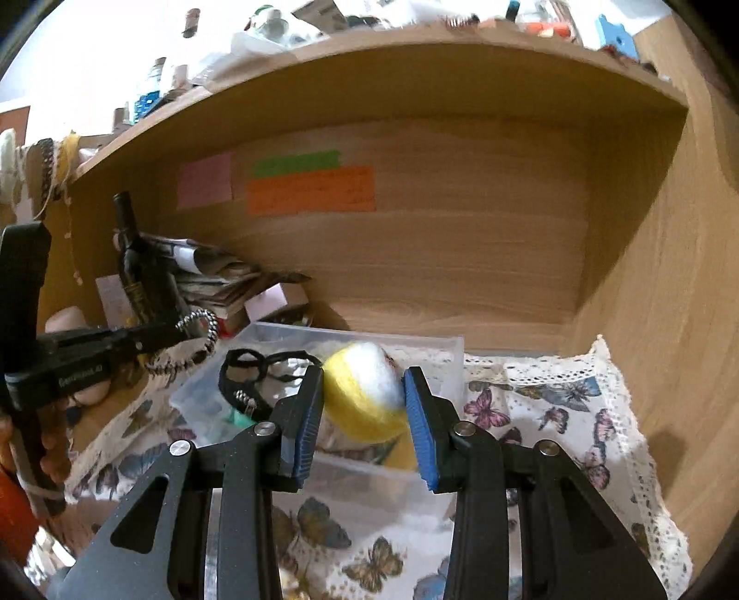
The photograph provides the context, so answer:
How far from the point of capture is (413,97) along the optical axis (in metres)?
0.230

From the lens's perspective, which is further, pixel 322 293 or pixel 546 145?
pixel 322 293

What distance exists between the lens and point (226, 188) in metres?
0.414

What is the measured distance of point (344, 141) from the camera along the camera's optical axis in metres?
0.346

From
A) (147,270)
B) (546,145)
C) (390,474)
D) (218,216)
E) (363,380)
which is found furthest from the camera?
(218,216)

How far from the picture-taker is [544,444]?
67 mm

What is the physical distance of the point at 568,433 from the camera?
21.1 centimetres

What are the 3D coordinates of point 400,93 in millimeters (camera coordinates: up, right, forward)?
(208, 37, 220)

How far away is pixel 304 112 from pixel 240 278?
24.2cm

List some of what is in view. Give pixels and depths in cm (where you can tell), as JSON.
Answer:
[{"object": "black strap", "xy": [240, 369], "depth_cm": 28.1}, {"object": "soft yellow-and-white ball", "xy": [365, 392], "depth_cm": 11.3}, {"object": "cord", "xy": [209, 343]}, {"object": "butterfly-print cloth", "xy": [545, 406], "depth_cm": 25.2}]

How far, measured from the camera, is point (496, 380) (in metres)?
0.312

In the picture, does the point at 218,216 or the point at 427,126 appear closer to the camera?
the point at 427,126

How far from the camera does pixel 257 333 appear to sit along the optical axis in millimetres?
348

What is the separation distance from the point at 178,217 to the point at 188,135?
266 mm

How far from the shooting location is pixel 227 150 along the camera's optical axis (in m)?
0.383

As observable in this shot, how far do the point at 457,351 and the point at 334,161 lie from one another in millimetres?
295

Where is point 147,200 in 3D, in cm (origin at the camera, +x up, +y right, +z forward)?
(22.7, -45.8, 45.0)
